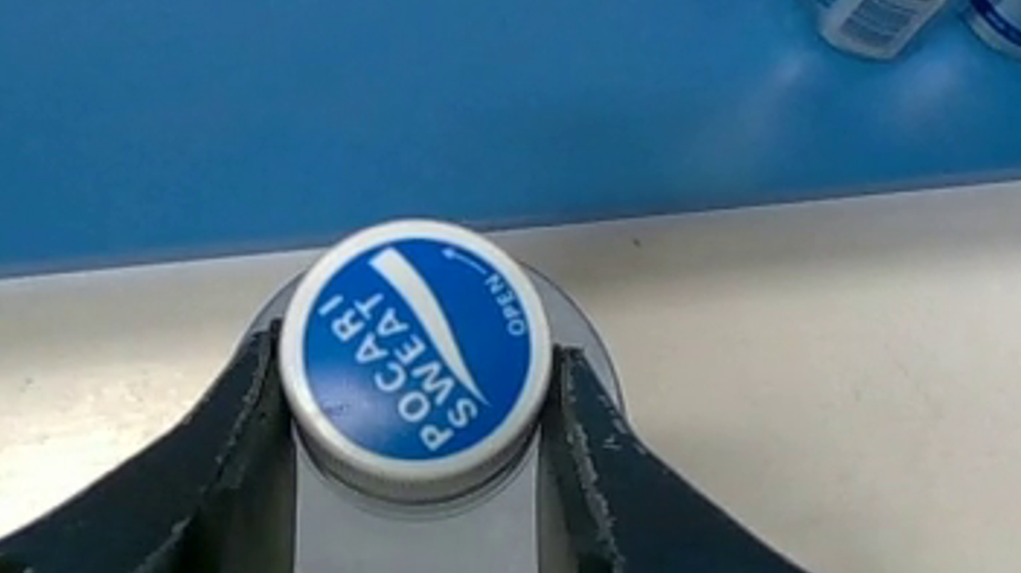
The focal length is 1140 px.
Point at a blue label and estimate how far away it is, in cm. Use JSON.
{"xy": [414, 344], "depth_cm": 12.1}
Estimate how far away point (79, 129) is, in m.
0.334
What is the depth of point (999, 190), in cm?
37.0
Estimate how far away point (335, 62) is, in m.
0.349
